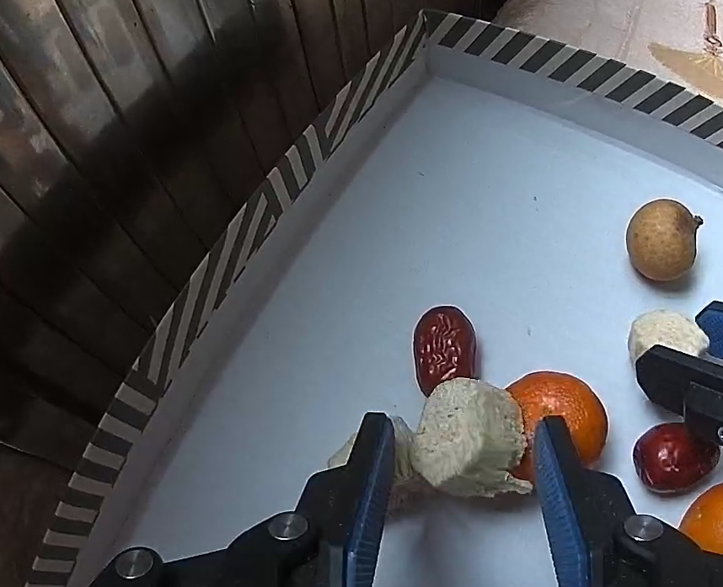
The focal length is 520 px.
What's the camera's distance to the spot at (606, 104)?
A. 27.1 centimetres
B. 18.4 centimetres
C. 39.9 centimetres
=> B
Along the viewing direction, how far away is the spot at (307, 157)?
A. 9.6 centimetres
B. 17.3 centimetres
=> B
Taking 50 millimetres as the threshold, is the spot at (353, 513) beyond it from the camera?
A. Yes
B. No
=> A
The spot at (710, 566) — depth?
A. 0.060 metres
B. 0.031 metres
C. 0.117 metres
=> A
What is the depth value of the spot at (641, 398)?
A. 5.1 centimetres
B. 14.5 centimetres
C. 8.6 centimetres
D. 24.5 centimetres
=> B
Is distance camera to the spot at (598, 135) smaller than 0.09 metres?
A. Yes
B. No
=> B
